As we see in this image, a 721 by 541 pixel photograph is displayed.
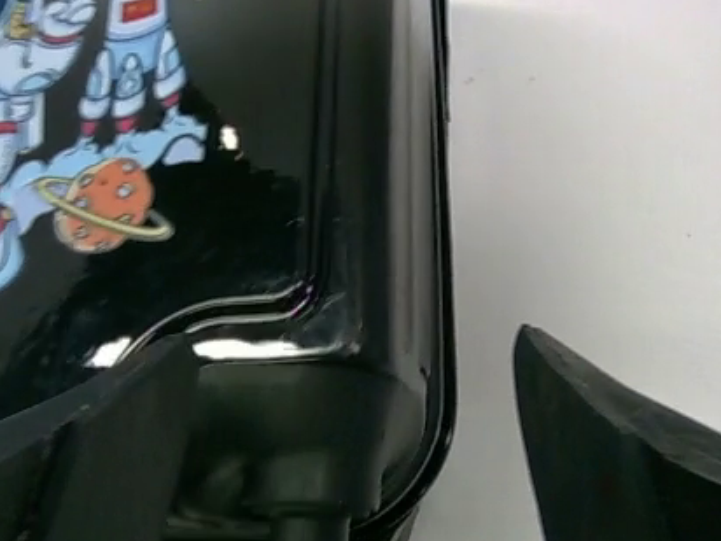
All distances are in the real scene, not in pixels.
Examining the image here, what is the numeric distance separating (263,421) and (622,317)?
0.272 m

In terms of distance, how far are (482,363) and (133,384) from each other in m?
0.332

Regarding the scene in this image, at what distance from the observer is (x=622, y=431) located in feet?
0.285

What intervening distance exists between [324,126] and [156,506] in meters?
0.148

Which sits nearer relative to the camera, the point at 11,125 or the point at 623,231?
the point at 11,125

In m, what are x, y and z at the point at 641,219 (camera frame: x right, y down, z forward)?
(0.177, -0.032, 0.430)

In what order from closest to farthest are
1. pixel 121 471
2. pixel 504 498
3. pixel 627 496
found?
pixel 627 496 → pixel 121 471 → pixel 504 498

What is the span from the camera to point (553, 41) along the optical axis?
0.496m

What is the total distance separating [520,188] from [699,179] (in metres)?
0.112

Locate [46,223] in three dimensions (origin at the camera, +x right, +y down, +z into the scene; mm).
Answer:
(-114, -17, 252)

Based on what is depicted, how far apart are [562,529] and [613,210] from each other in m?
0.357

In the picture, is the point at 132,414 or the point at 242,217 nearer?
the point at 132,414

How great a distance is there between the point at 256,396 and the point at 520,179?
303mm

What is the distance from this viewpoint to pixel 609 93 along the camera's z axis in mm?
469

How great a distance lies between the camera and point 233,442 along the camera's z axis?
217 mm

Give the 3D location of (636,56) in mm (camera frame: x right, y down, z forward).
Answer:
(194, -150, 475)

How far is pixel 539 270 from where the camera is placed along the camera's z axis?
43.5cm

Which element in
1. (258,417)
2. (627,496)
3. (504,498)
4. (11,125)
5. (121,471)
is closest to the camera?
(627,496)

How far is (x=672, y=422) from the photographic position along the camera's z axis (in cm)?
9.1

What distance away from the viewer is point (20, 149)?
27.0 centimetres

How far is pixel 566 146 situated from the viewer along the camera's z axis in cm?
46.2

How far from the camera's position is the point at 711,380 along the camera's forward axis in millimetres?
387

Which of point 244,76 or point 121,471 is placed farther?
point 244,76
